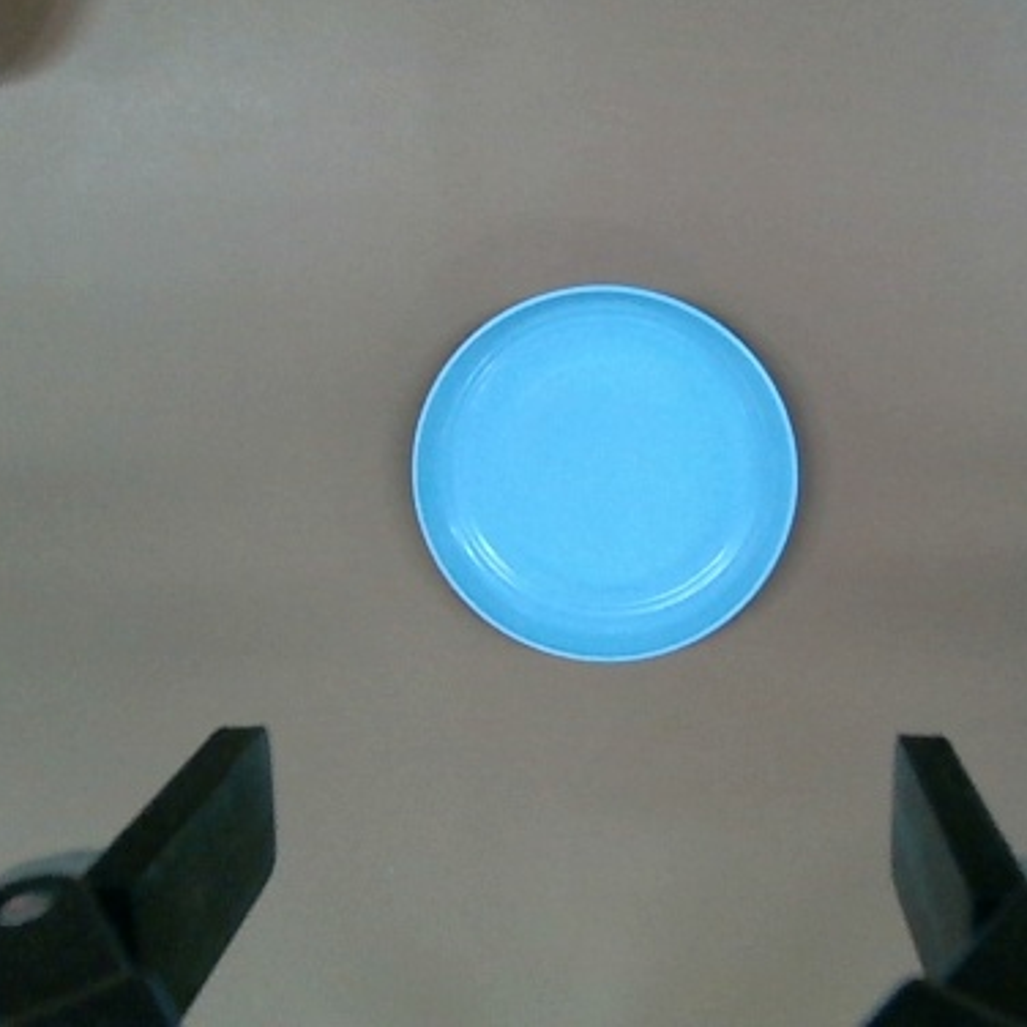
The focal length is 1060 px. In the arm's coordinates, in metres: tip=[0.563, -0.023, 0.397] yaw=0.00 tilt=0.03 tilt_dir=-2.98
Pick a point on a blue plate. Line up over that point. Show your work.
Blue plate: at (605, 473)
Going straight down, the gripper lands at: (659, 397)
Error right in the image ≈ -0.029 m
Error up in the image ≈ -0.041 m
Image right, in the arm's axes = (cos(yaw), sin(yaw)) = (cos(0.00), sin(0.00)) = (1.000, 0.000)
Image up, in the arm's axes = (-sin(yaw), cos(yaw)) = (0.000, 1.000)
Move = error right × image right + error up × image up = -0.029 × (1.000, 0.000) + (-0.041) × (0.000, 1.000) = (-0.029, -0.041) m
Goal = tip + move = (0.563, -0.023) + (-0.029, -0.041) = (0.534, -0.064) m
Distance to move = √((-0.029)² + (-0.041)²) = 0.050 m
Lined up before the move (within 0.02 m)? 0.050 ≥ 0.02, so no
